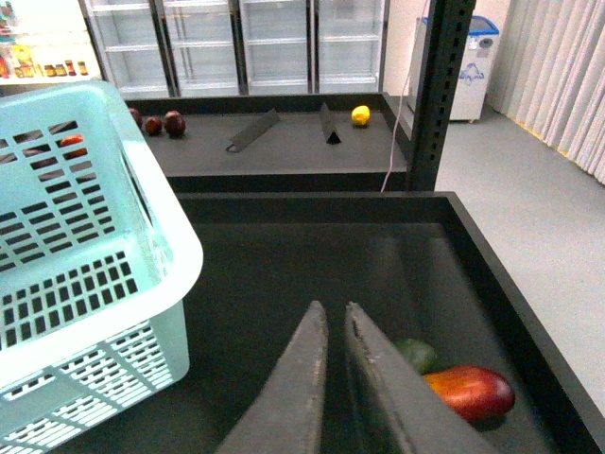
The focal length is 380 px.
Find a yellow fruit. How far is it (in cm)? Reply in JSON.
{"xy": [359, 115], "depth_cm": 136.1}
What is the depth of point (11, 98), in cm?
34.8
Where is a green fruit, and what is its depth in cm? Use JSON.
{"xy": [415, 355], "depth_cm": 51.0}
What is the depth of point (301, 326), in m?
0.084
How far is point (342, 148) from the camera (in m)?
1.212
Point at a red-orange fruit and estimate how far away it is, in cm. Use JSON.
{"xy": [470, 390], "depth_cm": 46.0}
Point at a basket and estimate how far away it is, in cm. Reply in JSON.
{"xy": [86, 237], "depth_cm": 44.9}
